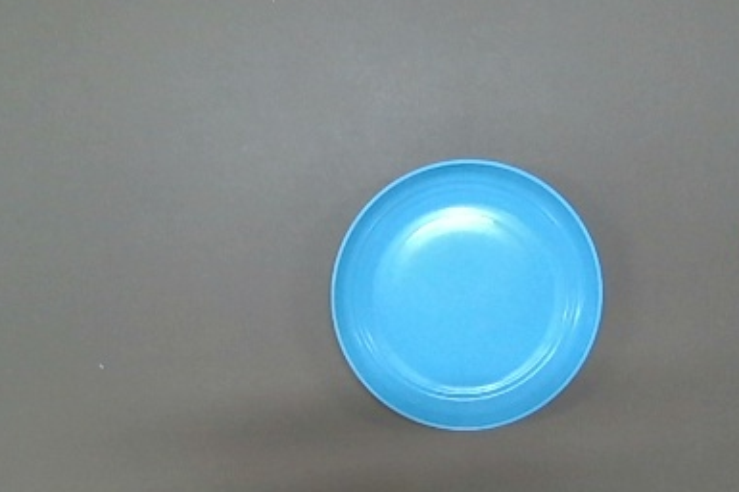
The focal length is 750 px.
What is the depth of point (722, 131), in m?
0.551
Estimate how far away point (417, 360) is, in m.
0.562
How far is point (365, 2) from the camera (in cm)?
53.8
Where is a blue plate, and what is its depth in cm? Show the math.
Pixel: (467, 295)
Edges: (331, 295), (603, 295)
Apparent span = 603 - 331 = 272 px
Real span ≈ 19.8 cm
Depth = focal length × real span / apparent span = 750 × 19.8 / 272 = 54.6 cm
